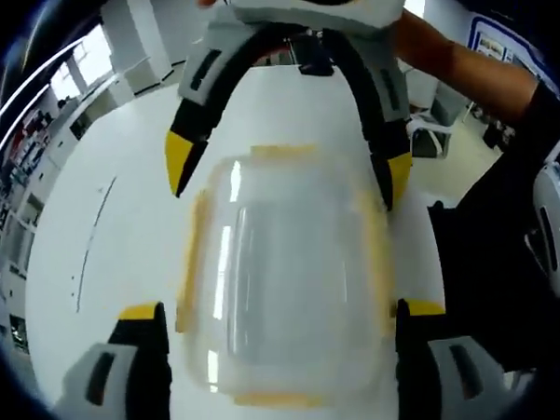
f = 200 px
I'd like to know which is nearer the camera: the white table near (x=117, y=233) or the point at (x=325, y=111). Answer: Going with the white table near (x=117, y=233).
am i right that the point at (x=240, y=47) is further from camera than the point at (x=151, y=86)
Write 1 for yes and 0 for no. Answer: 0
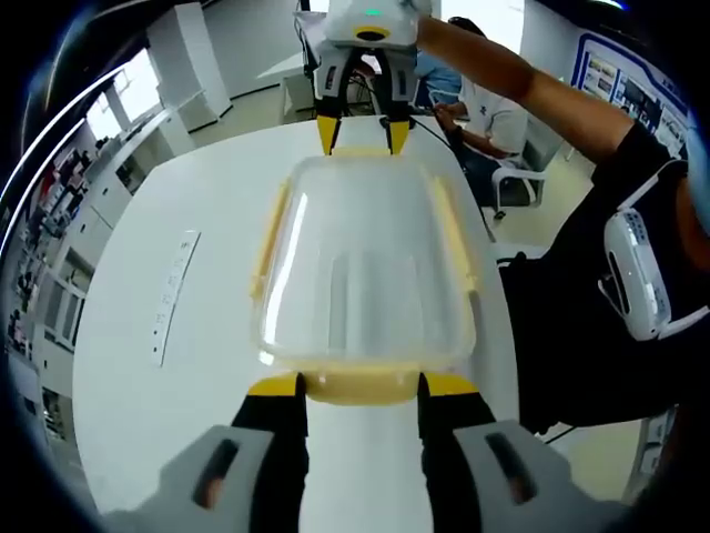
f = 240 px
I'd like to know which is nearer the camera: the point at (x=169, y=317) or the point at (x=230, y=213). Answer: Going with the point at (x=169, y=317).
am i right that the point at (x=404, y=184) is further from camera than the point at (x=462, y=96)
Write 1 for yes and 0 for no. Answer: 0
